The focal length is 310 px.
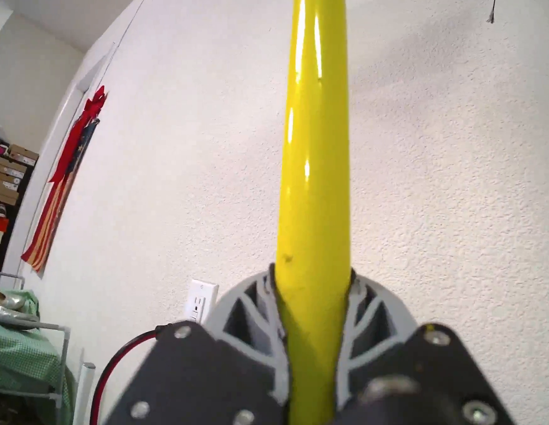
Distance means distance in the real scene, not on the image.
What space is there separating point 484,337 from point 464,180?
15.0cm

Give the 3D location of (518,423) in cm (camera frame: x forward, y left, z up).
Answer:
(19.7, -19.2, -17.6)

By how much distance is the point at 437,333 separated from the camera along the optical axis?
7.4 centimetres

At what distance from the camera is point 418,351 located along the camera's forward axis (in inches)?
2.74

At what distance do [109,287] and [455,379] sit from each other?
2.696ft

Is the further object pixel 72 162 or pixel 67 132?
pixel 67 132

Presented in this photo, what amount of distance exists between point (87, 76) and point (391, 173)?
2753 mm

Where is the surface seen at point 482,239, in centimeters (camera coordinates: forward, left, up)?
(25.8, -19.1, -2.7)

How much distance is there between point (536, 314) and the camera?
0.213 meters

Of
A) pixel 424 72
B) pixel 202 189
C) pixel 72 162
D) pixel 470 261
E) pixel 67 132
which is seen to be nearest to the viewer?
pixel 470 261

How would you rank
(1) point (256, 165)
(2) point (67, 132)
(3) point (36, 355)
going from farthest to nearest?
(2) point (67, 132), (3) point (36, 355), (1) point (256, 165)

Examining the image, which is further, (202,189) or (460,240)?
(202,189)

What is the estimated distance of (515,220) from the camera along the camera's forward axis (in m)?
0.243

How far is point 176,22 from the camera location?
3.625 ft

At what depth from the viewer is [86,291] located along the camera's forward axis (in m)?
0.835

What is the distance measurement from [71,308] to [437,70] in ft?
3.529

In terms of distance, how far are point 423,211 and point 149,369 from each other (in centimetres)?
29.9

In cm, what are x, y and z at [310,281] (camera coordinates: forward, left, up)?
(9.8, -1.1, -2.2)

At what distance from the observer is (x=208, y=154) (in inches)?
24.43

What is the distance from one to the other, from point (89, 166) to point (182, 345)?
136.3 centimetres

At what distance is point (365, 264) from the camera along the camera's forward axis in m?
0.330

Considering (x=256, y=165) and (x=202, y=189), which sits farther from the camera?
(x=202, y=189)

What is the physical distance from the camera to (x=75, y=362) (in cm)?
77.0
